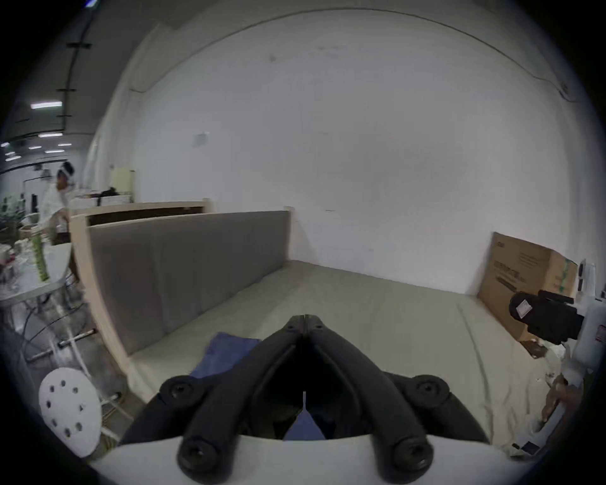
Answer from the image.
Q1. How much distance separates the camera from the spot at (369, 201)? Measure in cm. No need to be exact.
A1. In camera coordinates, the spot at (369, 201) has a depth of 112 cm.

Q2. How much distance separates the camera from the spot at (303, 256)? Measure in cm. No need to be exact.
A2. From the viewpoint of this photo, the spot at (303, 256) is 135 cm away.

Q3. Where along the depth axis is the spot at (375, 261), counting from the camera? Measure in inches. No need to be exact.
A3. The distance from the camera to the spot at (375, 261) is 46 in.

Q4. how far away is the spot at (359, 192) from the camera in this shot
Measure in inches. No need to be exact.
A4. The depth of the spot at (359, 192) is 45 in.

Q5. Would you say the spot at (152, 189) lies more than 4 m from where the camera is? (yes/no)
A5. no

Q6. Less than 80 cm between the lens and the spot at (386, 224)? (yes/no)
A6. no

